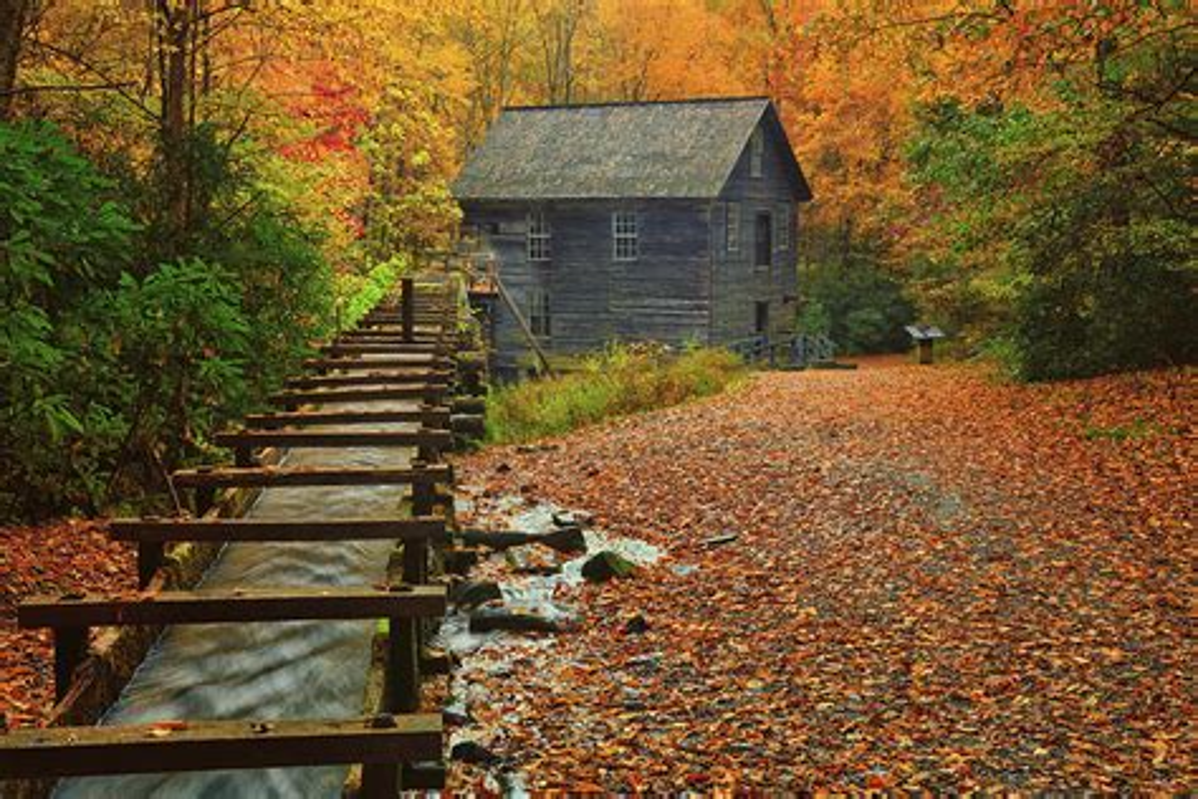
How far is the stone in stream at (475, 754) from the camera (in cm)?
786.7
